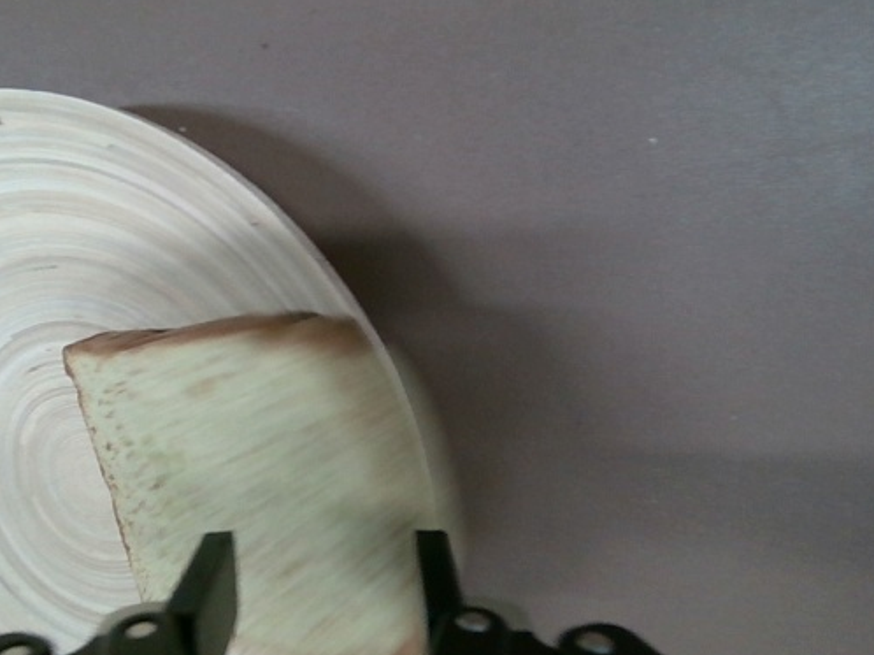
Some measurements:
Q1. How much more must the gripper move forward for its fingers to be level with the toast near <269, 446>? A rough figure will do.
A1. 2cm

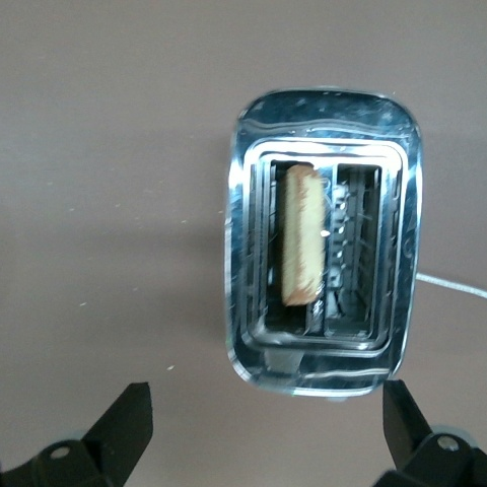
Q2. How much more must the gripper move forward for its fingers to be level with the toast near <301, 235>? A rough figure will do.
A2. 13cm

